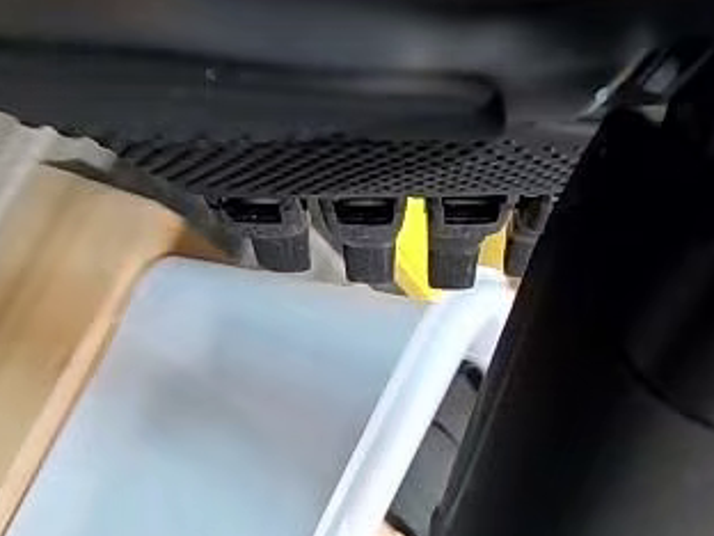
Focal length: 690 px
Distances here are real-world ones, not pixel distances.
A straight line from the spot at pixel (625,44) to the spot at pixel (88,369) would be 59.0 cm long.
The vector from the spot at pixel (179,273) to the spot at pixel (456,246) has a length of 46.2 cm.
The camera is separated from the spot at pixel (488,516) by 6.9 cm.
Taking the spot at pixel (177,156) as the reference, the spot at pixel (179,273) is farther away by 49.1 cm.
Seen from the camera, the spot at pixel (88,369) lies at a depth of 58.2 cm.
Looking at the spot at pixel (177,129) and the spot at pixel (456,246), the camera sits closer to the spot at pixel (177,129).
